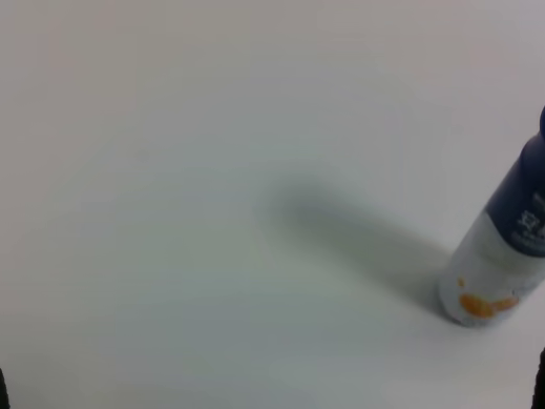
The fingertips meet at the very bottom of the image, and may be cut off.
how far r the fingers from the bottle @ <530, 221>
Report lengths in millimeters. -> Approx. 230 millimeters
